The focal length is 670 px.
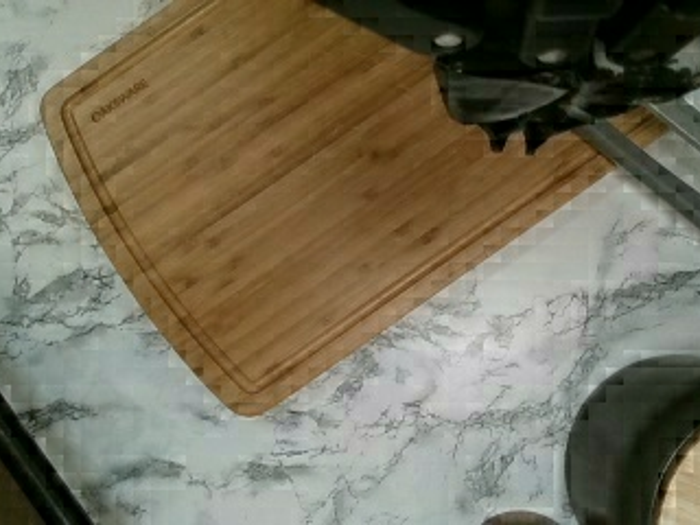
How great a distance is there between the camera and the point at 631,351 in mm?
483

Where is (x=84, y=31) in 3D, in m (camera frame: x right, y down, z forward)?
(-0.211, -0.184, 0.555)

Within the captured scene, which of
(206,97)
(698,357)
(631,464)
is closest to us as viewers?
(631,464)

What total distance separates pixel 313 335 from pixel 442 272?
105 millimetres

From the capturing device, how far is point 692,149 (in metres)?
0.49

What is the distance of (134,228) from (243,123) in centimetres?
11.3

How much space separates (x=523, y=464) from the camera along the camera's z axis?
486 mm

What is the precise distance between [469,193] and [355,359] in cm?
15.0

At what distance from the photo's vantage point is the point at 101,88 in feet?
1.76

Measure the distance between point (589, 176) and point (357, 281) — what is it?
18.4 centimetres

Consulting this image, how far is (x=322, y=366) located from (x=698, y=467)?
0.26m

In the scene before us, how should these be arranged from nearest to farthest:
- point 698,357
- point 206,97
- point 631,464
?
point 631,464 < point 698,357 < point 206,97

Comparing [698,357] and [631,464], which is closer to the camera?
[631,464]

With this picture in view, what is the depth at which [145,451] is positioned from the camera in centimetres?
51.8

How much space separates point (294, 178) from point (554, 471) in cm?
28.7

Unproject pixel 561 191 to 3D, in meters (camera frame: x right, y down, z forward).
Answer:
(0.152, -0.051, 0.478)

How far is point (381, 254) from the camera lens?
49.2 cm

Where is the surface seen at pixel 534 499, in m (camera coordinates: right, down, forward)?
(0.134, 0.172, 0.483)

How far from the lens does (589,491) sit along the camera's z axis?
0.42 m

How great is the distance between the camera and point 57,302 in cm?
53.6

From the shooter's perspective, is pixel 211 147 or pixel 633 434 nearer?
pixel 633 434

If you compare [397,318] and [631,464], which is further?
[397,318]

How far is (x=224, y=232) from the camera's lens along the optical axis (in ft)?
1.67
